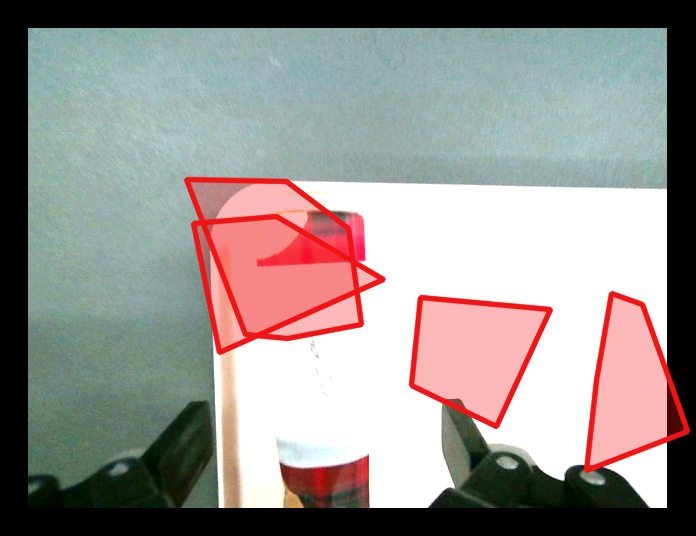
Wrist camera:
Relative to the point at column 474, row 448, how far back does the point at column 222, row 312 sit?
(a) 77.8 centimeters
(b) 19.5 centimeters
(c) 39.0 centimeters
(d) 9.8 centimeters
(d) 9.8 centimeters

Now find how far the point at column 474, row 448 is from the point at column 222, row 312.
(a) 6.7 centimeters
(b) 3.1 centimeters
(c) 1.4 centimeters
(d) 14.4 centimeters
(d) 14.4 centimeters

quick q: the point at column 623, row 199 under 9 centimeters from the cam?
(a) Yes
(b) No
(b) No

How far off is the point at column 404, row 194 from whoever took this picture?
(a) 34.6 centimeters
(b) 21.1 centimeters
(b) 21.1 centimeters

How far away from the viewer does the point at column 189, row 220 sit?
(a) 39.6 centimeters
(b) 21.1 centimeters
(b) 21.1 centimeters

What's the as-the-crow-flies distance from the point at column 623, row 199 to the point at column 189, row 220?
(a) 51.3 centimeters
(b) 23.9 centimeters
(b) 23.9 centimeters

